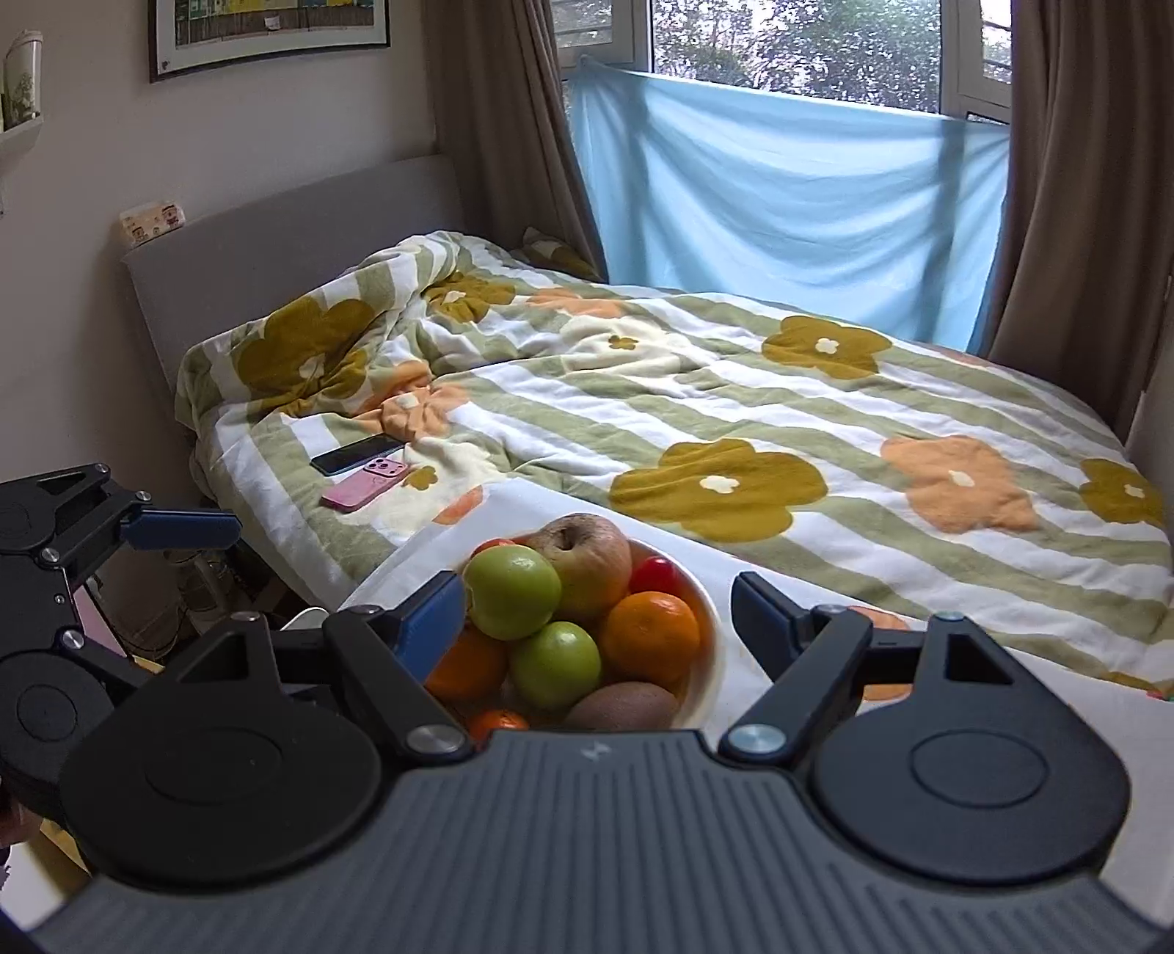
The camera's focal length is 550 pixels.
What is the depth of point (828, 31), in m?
1.05
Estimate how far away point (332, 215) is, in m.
1.20
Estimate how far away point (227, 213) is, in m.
0.95
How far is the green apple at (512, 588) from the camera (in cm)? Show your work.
Real size ≈ 5.2 cm
Edges: (505, 545), (521, 638)
Size in the image = √((521 − 505)² + (638 − 545)²) = 94 px
Depth = focal length × real size / size in the image = 550 × 5.2 / 94 = 30.4 cm
